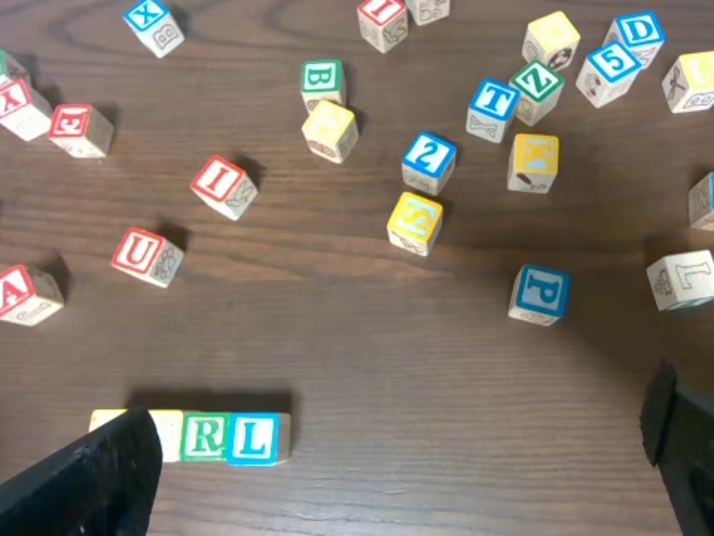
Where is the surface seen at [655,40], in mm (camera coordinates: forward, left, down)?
(342, -223, -170)

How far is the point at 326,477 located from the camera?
1.024ft

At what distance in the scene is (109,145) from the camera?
416mm

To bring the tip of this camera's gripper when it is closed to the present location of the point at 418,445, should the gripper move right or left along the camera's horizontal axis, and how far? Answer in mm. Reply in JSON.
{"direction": "right", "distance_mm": 33}

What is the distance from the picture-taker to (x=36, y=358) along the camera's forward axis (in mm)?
366

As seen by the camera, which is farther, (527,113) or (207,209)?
(207,209)

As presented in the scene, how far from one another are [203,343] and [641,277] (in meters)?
0.312

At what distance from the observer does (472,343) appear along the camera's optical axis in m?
0.324

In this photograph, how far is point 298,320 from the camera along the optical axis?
347 mm

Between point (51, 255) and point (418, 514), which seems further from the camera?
point (51, 255)

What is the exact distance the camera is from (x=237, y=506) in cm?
31.5

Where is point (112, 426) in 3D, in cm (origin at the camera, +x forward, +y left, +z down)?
(8.6, 4.2, 2.7)

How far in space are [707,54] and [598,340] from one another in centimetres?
22.7

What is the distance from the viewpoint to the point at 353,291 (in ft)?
1.140

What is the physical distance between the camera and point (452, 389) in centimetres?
31.7

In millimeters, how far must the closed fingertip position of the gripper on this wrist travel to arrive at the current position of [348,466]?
237

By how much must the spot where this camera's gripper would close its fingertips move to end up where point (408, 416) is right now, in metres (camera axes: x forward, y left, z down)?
(0.221, -0.027, 0.063)

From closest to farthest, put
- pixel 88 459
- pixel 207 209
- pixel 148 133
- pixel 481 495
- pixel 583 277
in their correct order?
pixel 88 459 < pixel 481 495 < pixel 583 277 < pixel 207 209 < pixel 148 133

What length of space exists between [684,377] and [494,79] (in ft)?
0.800

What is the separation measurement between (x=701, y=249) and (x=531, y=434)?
6.99 inches

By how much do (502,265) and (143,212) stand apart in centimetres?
28.0

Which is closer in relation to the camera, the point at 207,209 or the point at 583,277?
the point at 583,277

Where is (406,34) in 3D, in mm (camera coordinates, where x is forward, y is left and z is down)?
(410, -43, -200)

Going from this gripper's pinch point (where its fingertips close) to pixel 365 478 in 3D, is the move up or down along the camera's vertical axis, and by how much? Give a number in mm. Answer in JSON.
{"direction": "down", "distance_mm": 100}

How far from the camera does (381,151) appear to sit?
379 millimetres

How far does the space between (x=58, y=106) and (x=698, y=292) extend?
48.3 cm

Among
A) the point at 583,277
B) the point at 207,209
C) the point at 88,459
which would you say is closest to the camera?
the point at 88,459
